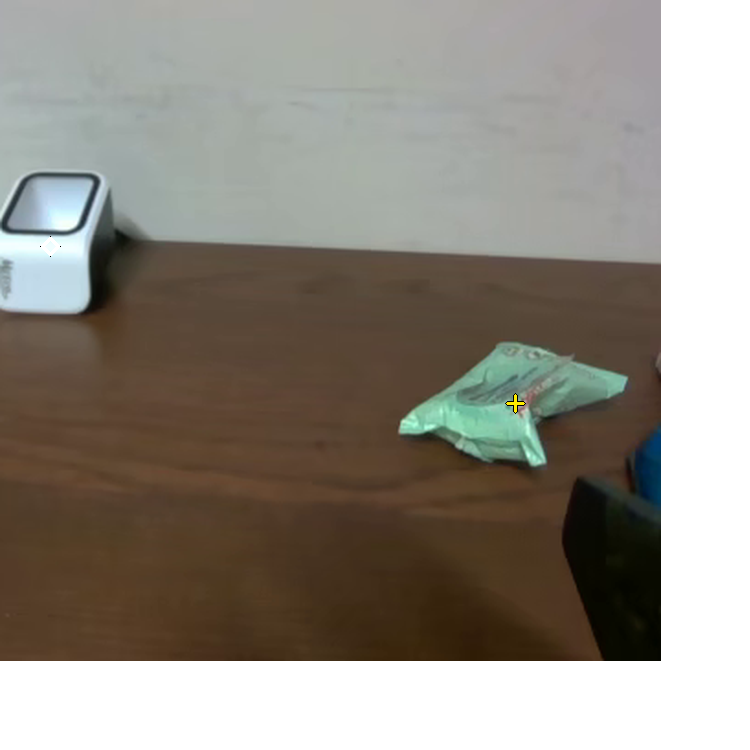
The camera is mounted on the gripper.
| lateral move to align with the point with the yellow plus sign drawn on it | 5.9 inches to the right |
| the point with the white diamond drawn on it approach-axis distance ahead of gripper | 14.6 inches |
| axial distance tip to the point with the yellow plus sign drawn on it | 8.6 inches |
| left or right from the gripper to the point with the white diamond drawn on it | left |
